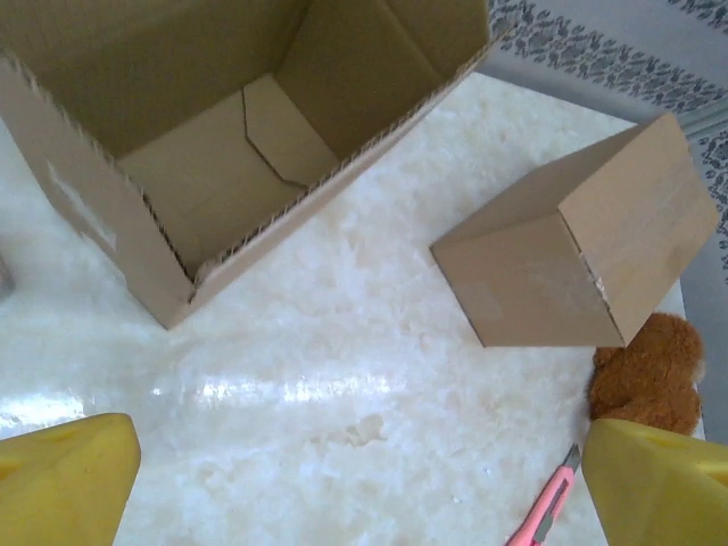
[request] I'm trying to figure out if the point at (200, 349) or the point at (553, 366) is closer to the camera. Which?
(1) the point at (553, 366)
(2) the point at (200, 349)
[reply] 2
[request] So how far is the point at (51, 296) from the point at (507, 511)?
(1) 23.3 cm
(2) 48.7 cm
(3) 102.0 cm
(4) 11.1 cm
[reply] 2
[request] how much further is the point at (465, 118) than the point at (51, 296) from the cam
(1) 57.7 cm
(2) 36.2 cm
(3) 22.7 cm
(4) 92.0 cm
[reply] 3
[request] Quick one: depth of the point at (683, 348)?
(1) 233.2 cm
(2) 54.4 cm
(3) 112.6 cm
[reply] 2
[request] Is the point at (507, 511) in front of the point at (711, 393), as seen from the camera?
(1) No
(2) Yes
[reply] 2
